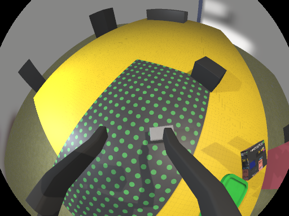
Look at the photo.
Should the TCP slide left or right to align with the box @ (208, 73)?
Confirmed: right.
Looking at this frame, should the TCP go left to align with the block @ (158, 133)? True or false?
false
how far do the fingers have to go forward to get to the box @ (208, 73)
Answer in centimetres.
Looks like 12.6 cm.
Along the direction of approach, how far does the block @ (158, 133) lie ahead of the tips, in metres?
It's 0.042 m.
